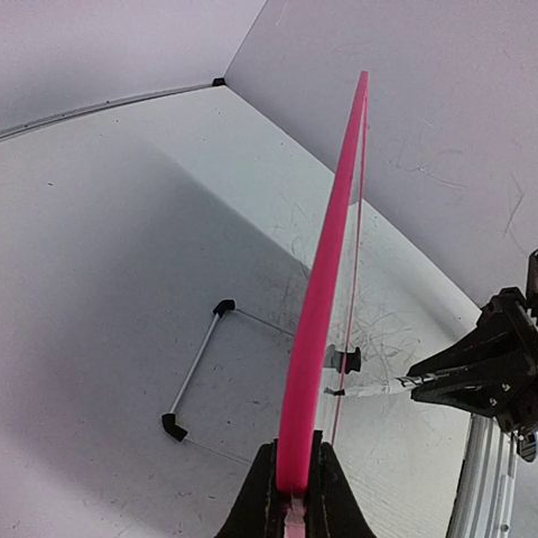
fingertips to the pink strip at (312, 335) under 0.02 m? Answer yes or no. No
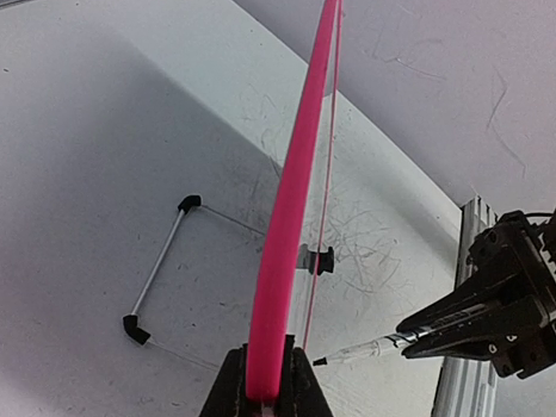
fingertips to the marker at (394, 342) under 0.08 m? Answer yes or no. No
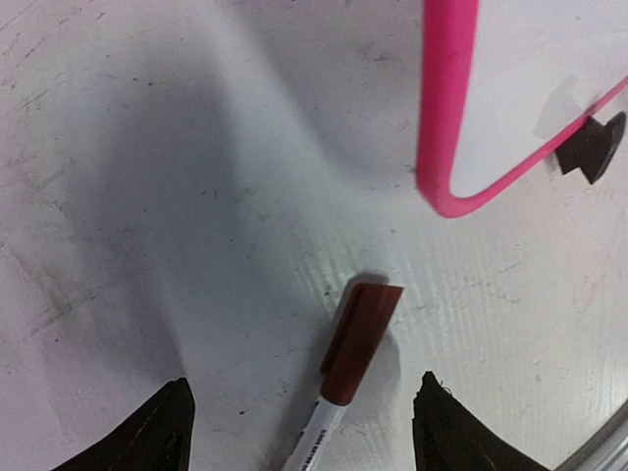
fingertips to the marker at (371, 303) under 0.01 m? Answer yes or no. No
